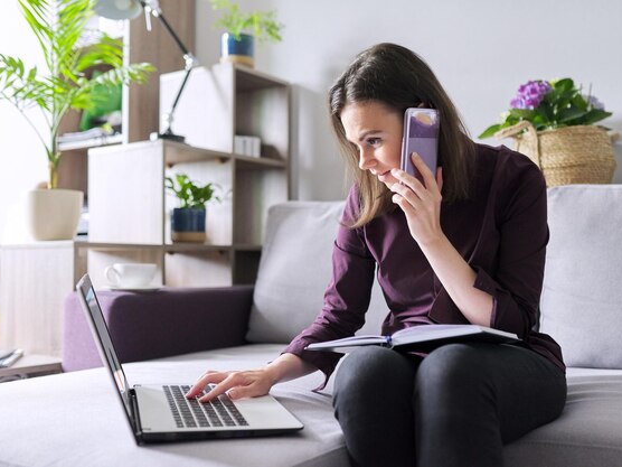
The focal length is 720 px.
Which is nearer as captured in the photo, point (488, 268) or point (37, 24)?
point (488, 268)

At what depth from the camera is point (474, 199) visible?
1270mm

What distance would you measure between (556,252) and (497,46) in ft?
2.85

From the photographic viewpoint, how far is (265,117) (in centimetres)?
278

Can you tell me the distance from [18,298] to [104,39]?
3.45ft

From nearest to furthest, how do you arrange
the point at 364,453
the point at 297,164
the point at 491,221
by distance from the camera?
the point at 364,453
the point at 491,221
the point at 297,164

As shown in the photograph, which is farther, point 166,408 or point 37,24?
point 37,24

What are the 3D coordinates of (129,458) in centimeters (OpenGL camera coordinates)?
(-23, -28, -90)

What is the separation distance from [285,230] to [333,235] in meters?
0.20

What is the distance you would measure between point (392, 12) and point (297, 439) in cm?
188

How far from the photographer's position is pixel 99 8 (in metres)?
2.23

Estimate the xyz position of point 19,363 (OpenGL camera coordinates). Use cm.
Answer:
(-74, -33, -184)

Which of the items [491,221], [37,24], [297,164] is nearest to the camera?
[491,221]

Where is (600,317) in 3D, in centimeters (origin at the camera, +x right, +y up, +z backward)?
(64, -19, -160)

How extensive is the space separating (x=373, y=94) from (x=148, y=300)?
888 mm

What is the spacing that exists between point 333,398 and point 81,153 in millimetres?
2368

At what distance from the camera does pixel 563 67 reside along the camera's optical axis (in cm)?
219

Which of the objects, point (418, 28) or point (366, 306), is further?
point (418, 28)

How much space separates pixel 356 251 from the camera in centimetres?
140

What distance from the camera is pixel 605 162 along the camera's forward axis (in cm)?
193

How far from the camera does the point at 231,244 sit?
255cm

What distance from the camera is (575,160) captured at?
1915 millimetres

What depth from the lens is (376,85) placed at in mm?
1221
